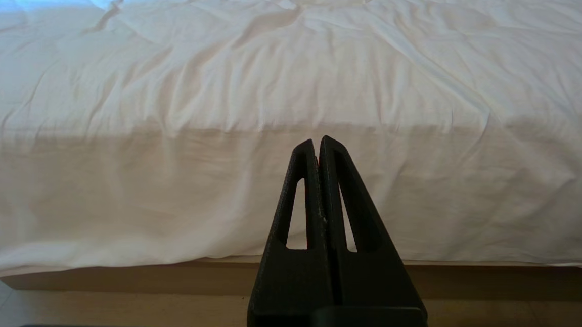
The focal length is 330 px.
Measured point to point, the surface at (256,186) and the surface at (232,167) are 3.5 cm apart.
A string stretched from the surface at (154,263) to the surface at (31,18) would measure 42.8 cm.
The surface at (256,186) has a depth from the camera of 38.8 cm.
